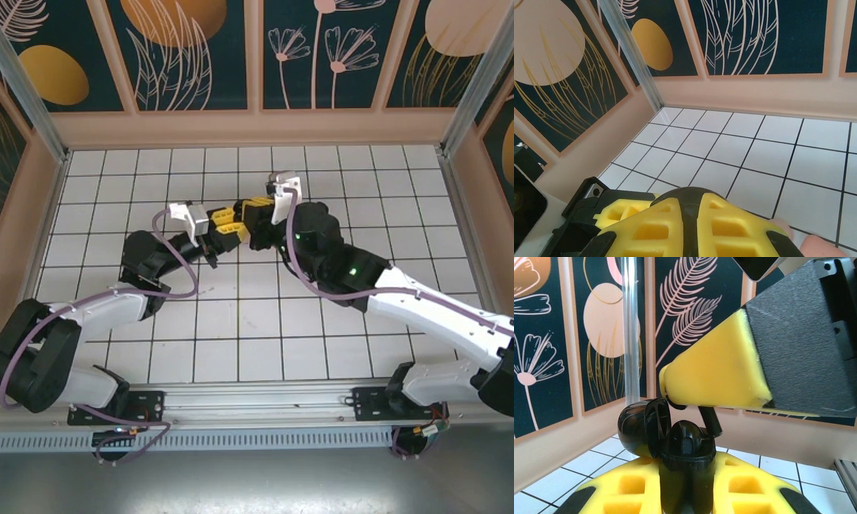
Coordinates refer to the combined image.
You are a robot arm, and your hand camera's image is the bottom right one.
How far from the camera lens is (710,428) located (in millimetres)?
88

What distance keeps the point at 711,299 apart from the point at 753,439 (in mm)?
497

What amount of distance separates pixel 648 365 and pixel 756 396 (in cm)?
79.2

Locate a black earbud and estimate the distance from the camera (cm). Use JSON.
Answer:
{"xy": [708, 417], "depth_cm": 8.8}

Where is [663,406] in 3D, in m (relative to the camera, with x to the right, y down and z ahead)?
(-0.009, 0.008, 0.091)

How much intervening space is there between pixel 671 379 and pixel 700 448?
1.11 inches

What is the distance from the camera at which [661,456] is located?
7.3 centimetres

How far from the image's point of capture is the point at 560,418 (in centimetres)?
59.2

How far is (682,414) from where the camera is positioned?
81.7 cm

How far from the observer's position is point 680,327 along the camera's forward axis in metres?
0.756

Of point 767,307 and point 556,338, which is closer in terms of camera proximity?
point 767,307

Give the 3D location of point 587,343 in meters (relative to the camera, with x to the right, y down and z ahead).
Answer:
(-0.301, -0.135, 0.656)

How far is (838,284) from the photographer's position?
8.4 cm

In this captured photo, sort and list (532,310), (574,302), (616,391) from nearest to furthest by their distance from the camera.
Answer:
(532,310), (574,302), (616,391)

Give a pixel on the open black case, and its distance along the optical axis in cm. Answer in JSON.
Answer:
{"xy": [686, 466], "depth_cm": 6.9}

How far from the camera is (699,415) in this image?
31.12 inches

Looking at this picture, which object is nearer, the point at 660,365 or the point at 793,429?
the point at 793,429

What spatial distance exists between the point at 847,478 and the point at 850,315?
644 millimetres

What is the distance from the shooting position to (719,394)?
0.242 ft
